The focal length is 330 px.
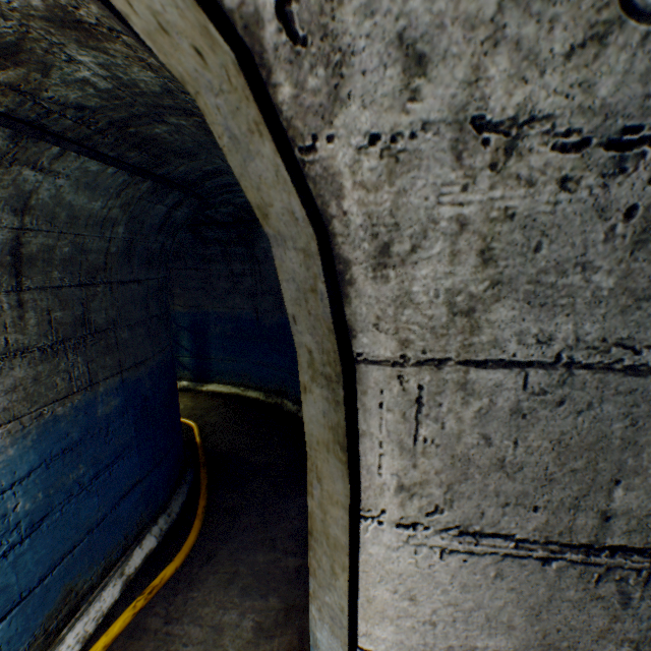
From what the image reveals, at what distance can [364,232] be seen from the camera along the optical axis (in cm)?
47

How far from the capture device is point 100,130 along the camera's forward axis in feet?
5.02

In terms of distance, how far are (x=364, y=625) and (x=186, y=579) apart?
100.0 inches

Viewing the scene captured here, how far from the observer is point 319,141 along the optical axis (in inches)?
16.4

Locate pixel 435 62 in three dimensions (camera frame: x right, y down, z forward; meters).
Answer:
(0.12, -0.29, 0.36)

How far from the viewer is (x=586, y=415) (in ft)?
1.73

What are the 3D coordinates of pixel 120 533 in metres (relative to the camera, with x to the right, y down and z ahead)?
(-1.57, 1.59, 2.49)

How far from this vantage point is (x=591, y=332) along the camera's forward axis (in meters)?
0.48

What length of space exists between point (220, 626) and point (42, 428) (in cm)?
174

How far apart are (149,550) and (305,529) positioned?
1316 mm

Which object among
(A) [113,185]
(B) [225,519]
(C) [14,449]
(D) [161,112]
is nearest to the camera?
(D) [161,112]

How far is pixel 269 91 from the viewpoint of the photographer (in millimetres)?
400

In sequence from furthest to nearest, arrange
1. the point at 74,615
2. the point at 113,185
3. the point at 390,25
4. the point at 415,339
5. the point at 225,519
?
the point at 225,519
the point at 74,615
the point at 113,185
the point at 415,339
the point at 390,25

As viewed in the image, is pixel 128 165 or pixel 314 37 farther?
pixel 128 165

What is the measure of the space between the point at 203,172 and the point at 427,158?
241cm

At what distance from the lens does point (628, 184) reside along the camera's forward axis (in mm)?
400

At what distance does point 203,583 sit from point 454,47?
10.8 feet

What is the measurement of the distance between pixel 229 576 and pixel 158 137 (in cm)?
307

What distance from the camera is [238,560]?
2676mm

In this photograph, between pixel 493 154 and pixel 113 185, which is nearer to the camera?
pixel 493 154

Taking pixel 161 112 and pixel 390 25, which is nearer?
pixel 390 25

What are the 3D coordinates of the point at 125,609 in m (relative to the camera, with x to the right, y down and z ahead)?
(-1.38, 1.97, 2.25)

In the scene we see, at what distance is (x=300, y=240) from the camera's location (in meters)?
0.51
